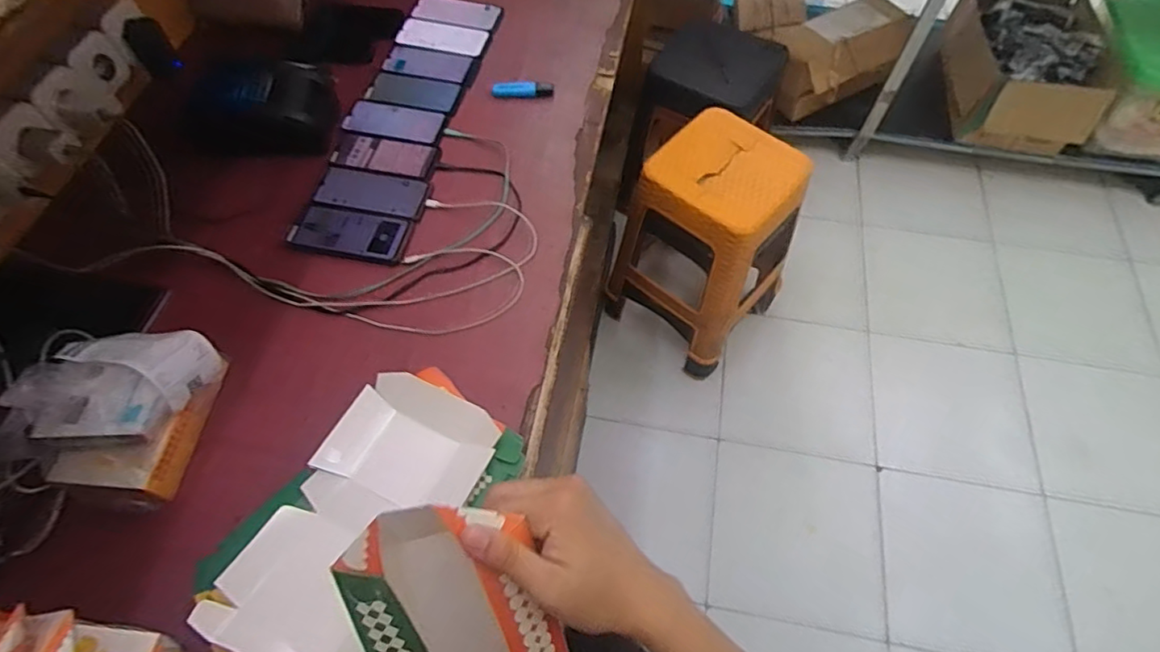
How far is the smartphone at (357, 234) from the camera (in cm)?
86.3
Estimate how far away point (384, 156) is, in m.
0.936
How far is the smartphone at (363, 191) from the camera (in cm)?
90.6
